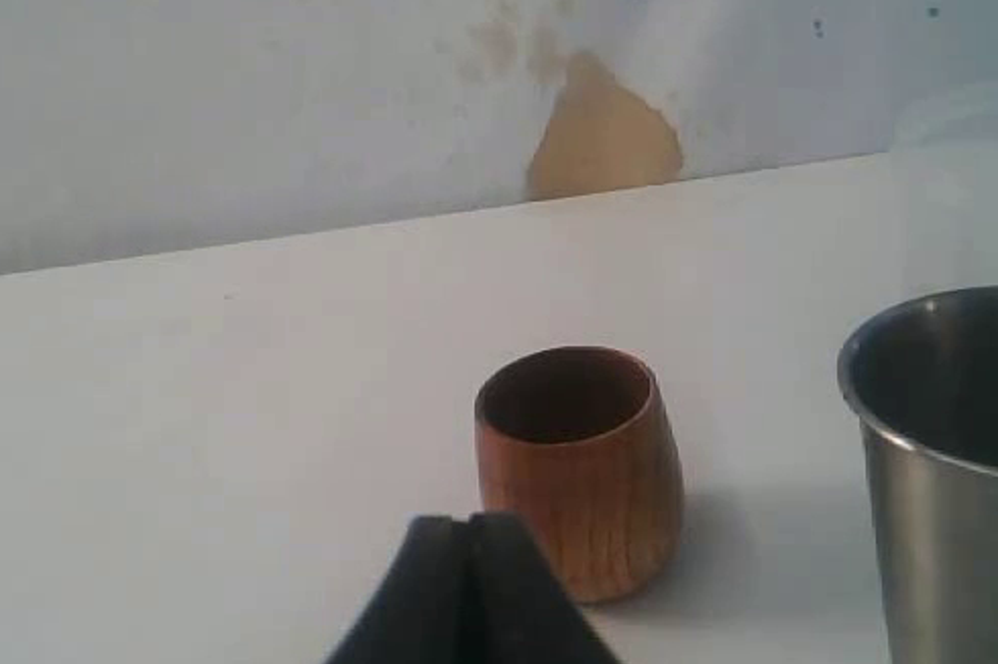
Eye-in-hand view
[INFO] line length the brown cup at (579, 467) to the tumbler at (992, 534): 12.6 cm.
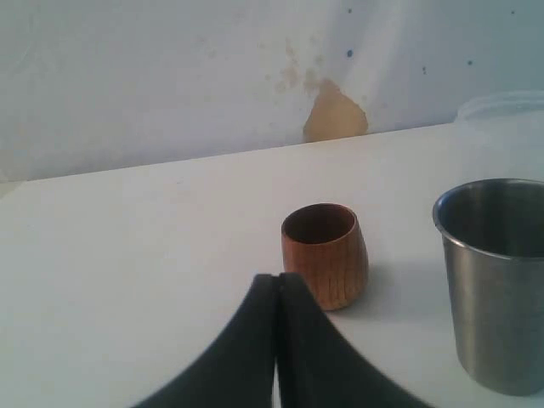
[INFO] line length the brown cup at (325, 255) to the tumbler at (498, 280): 12.7 cm.
